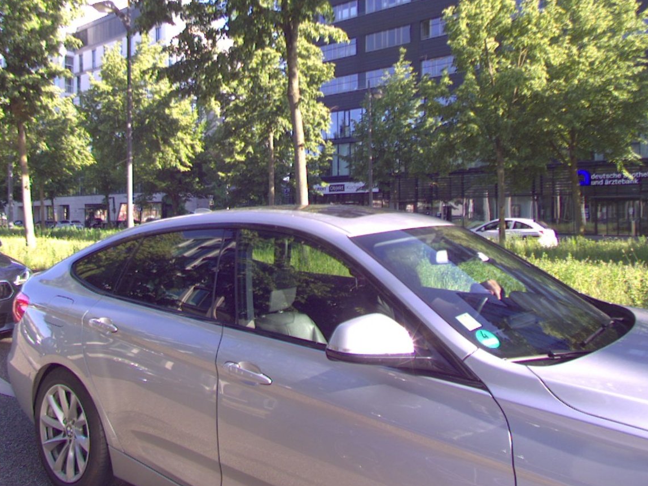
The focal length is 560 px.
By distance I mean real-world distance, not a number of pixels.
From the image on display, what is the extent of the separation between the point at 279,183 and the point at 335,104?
16.8 meters

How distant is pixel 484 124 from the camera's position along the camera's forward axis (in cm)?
1890

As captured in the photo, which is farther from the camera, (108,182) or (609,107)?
(108,182)

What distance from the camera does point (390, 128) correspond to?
32.9 meters

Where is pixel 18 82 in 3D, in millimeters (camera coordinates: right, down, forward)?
(-8469, -4317, 14492)

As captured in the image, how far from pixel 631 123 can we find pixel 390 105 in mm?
12086

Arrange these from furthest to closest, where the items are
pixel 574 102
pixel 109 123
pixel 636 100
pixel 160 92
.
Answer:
pixel 160 92
pixel 109 123
pixel 636 100
pixel 574 102

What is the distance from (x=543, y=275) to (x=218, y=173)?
38.4 metres

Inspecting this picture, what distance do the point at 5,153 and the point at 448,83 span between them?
29691 mm

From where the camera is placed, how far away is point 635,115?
25.8m

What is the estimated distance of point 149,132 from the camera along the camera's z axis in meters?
28.9

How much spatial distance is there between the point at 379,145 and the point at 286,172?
7.33m

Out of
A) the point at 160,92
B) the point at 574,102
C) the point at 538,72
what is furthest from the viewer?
the point at 160,92

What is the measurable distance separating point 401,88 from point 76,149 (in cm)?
2174

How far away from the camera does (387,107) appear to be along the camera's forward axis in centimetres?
3353

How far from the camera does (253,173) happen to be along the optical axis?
41.6 m

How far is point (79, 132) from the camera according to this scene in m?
36.3

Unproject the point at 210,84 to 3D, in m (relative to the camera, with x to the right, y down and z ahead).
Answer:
(-2.44, -3.29, 11.71)

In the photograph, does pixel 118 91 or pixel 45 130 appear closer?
pixel 118 91

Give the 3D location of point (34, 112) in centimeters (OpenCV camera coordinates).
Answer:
(-829, -361, 1509)

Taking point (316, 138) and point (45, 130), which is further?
point (45, 130)

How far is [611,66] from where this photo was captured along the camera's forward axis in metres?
26.1

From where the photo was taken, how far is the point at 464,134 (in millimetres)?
18773
